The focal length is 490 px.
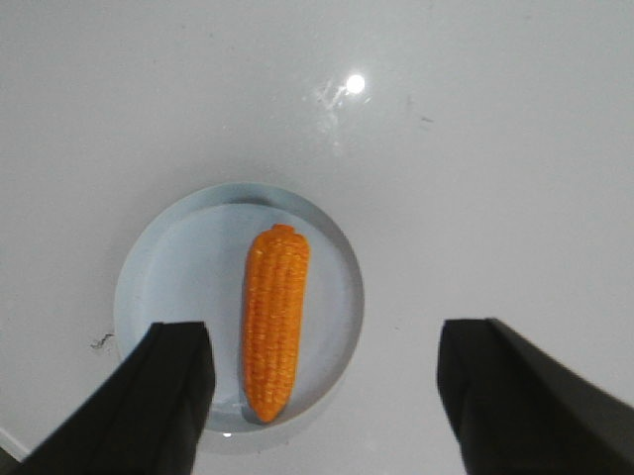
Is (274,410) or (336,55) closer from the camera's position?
(274,410)

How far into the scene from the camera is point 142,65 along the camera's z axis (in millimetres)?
410

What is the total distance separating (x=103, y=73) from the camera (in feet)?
1.33

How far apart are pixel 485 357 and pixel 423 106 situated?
1.146 feet

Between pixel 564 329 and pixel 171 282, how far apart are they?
307 mm

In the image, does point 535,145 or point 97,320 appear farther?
point 535,145

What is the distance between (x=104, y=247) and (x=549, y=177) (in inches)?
14.32

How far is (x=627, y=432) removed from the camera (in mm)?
70

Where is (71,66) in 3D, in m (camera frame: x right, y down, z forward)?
(-0.199, -0.131, 0.406)

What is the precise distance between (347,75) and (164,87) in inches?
6.04

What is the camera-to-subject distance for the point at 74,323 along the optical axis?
0.37 m

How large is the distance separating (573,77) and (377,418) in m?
0.33

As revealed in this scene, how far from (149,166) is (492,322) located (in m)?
0.34

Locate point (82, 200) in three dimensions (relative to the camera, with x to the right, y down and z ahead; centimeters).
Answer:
(-18.2, -2.0, 38.6)

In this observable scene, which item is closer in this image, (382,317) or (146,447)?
(146,447)

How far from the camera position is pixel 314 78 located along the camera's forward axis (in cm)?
41.7

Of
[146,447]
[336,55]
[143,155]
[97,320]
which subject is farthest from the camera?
[336,55]

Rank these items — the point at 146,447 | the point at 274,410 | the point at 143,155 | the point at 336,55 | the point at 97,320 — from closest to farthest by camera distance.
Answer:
the point at 146,447, the point at 274,410, the point at 97,320, the point at 143,155, the point at 336,55

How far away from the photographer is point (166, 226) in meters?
0.38

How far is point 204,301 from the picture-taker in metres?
0.37

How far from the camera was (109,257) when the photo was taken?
379mm

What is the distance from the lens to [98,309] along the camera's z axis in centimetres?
37.1

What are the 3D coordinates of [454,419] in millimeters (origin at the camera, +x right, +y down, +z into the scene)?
(29, 40, 101)
